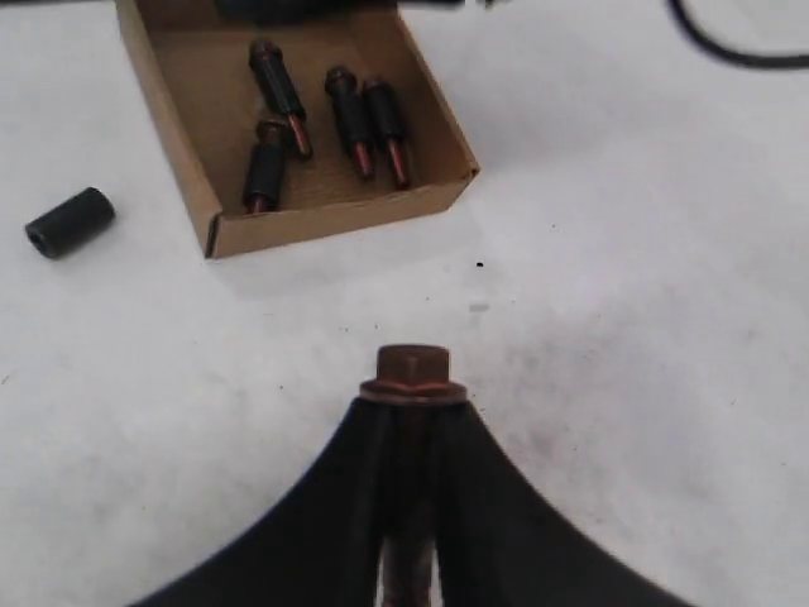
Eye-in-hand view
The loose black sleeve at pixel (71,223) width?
0.8 inches.
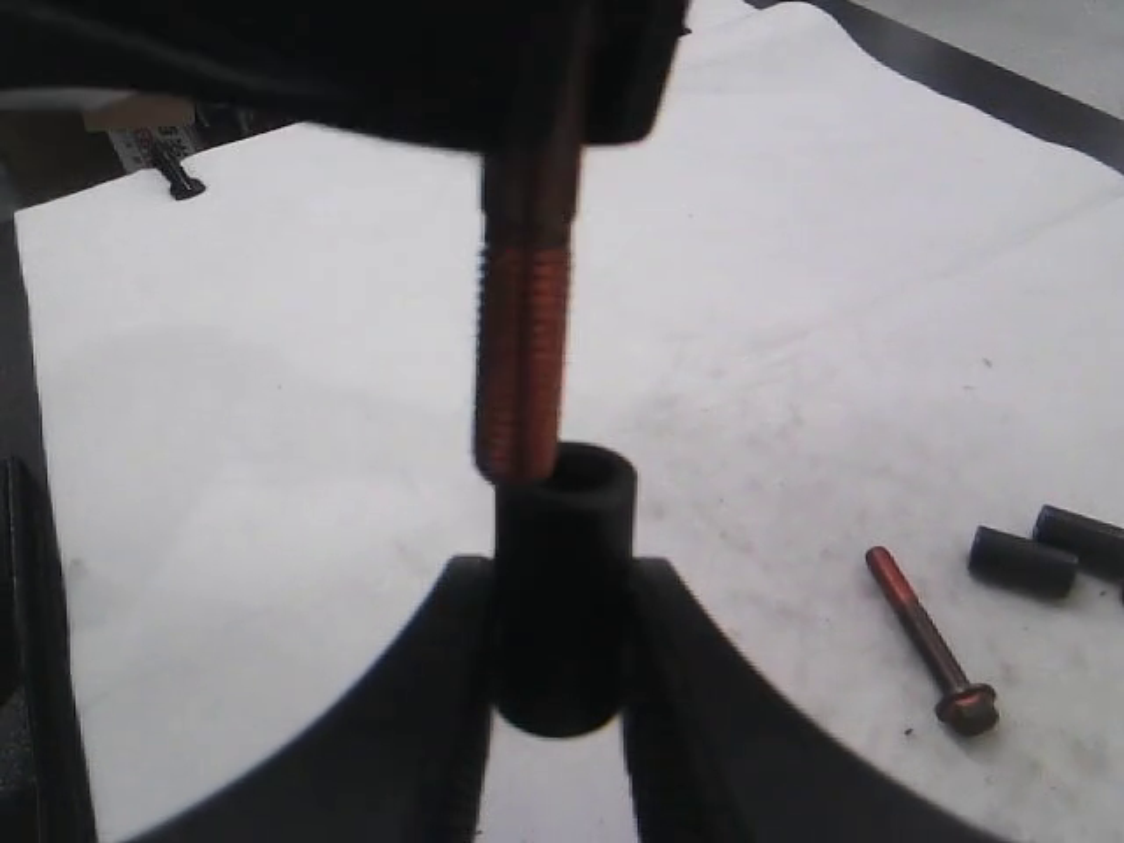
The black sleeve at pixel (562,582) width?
0.7 inches.
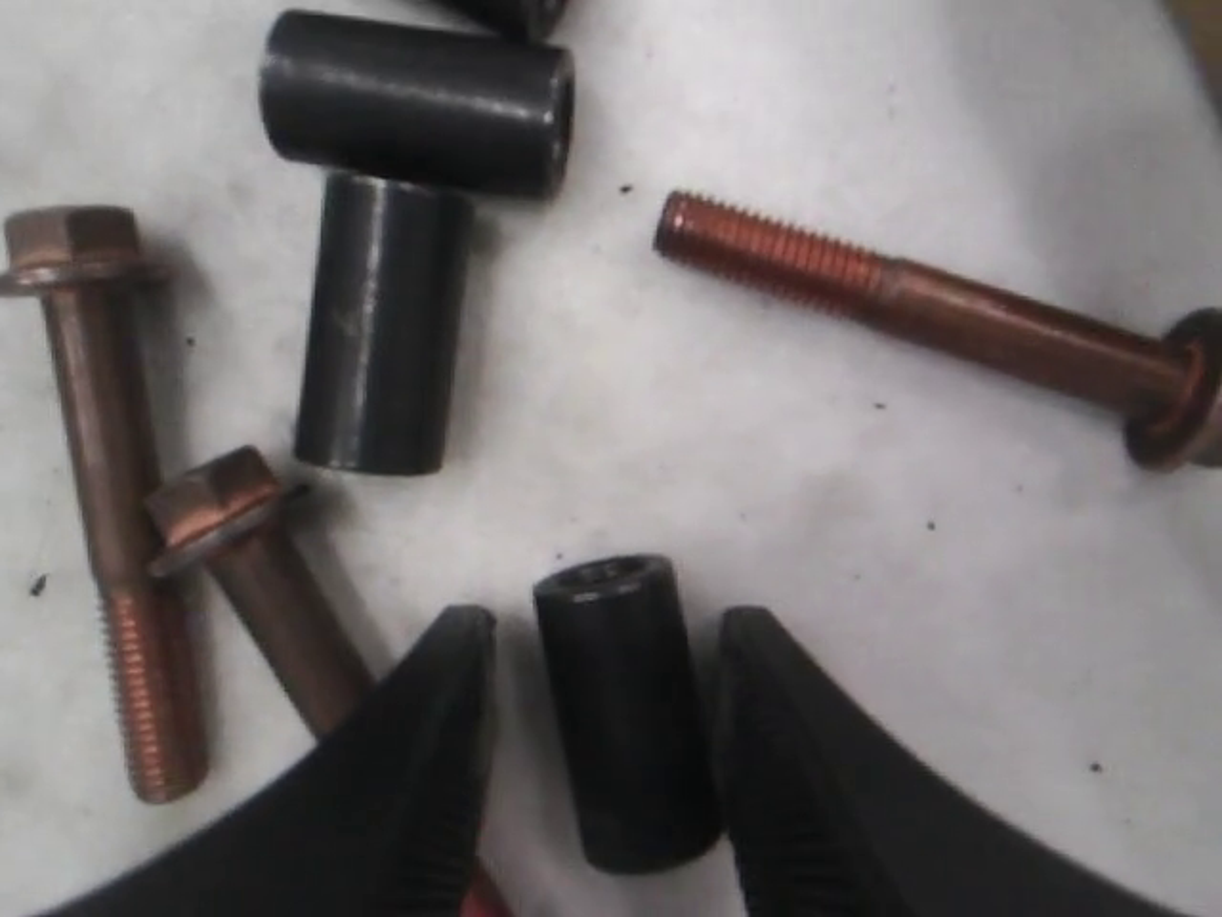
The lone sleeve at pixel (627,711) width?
0.7 inches.
